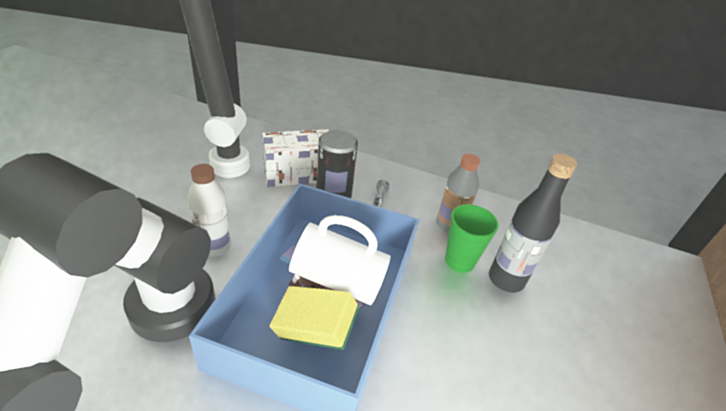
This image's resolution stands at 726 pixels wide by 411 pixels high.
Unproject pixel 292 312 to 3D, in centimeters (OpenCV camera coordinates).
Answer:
(-8.5, 12.9, 54.8)

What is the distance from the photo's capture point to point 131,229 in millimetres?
426

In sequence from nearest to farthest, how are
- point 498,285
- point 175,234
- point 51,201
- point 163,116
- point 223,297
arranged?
1. point 51,201
2. point 175,234
3. point 223,297
4. point 498,285
5. point 163,116

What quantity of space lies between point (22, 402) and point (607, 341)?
2.268 feet

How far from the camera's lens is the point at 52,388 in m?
0.39

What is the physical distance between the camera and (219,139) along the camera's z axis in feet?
2.56

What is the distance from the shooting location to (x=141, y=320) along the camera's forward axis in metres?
0.56

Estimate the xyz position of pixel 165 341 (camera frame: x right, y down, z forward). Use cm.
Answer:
(-25.0, 17.2, 57.4)

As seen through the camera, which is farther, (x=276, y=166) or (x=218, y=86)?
(x=276, y=166)

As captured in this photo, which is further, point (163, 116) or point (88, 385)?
point (163, 116)

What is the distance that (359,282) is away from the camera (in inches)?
21.75

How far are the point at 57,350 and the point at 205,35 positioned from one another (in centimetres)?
47.0

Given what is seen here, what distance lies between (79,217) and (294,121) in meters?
2.16

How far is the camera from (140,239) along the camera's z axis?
1.522ft

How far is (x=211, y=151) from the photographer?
83.0 cm

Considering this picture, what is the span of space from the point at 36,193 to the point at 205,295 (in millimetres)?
265

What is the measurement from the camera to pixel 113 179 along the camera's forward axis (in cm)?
79.8
